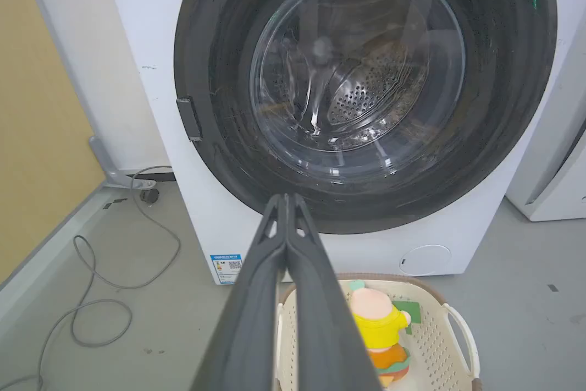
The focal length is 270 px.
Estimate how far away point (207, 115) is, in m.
0.384
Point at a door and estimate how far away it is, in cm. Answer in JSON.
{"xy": [218, 160], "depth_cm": 42.2}
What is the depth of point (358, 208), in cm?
46.4
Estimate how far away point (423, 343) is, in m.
0.480
